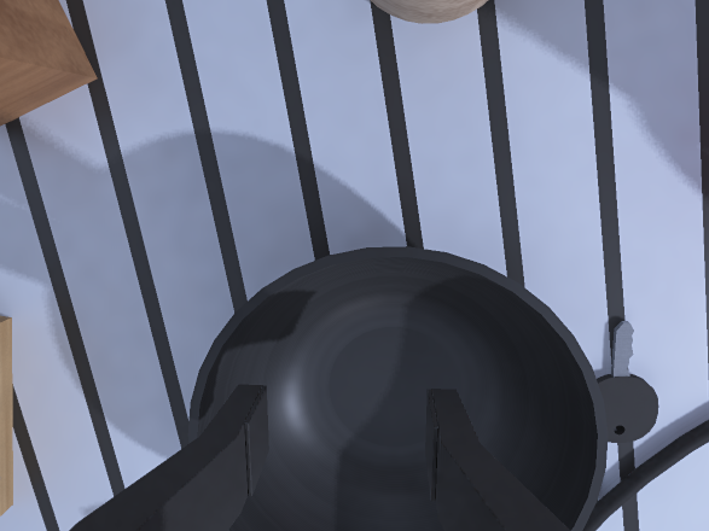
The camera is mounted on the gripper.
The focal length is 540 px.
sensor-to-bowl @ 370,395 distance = 208mm.
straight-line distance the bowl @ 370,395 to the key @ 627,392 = 96mm.
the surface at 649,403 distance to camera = 201mm.
